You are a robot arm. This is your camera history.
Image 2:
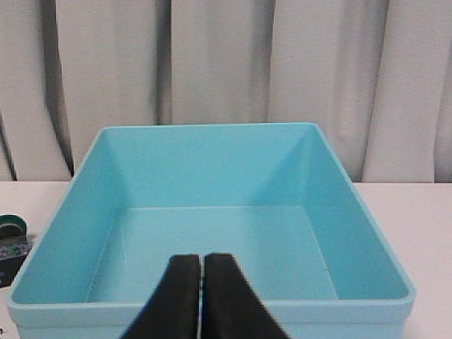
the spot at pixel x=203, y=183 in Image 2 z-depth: 23.8 inches.
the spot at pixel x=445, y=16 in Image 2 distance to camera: 22.5 inches.
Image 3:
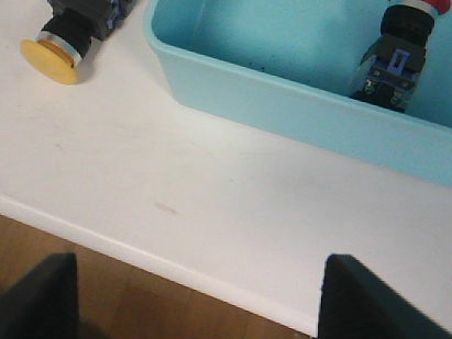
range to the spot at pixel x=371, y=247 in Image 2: 15.0 inches.
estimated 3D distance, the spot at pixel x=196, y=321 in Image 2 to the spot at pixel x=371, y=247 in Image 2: 12.3 inches.
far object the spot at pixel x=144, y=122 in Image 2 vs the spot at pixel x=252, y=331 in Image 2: The spot at pixel x=144, y=122 in Image 2.
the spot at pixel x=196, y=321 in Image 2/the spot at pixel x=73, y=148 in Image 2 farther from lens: The spot at pixel x=73, y=148 in Image 2.
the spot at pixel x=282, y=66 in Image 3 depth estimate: 13.6 inches.
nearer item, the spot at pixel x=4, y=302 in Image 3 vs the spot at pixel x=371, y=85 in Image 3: The spot at pixel x=4, y=302 in Image 3.
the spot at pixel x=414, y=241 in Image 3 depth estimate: 13.1 inches.
